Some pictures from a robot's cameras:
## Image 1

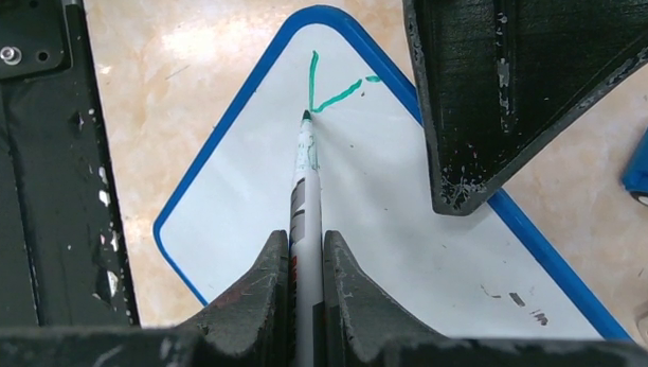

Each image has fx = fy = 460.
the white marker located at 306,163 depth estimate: 0.156 m
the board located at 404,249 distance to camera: 0.183 m
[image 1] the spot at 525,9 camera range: 0.110 m
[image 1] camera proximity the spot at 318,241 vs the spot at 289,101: The spot at 318,241
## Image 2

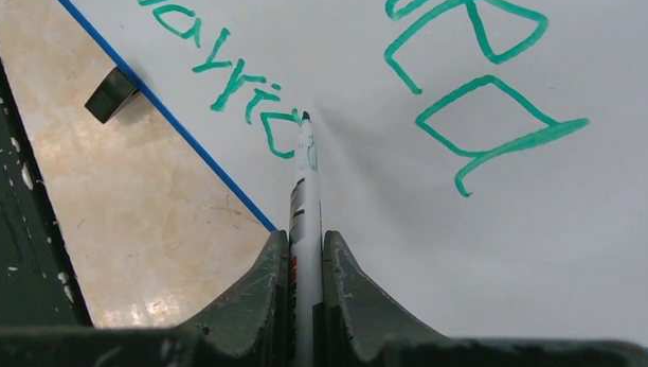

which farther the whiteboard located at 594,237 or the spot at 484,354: The whiteboard located at 594,237
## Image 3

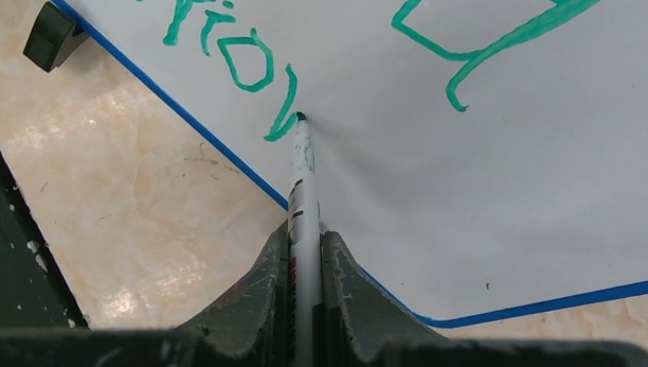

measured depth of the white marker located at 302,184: 0.148 m
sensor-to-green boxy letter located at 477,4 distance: 0.128 m
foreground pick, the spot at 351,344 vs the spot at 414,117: The spot at 351,344
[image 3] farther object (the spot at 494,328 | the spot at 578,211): The spot at 494,328
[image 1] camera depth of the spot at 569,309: 0.151 m
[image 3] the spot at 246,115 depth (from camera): 0.199 m
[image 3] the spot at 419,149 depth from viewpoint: 0.171 m
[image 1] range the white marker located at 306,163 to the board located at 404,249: 0.057 m
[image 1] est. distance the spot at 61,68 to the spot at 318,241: 0.296 m
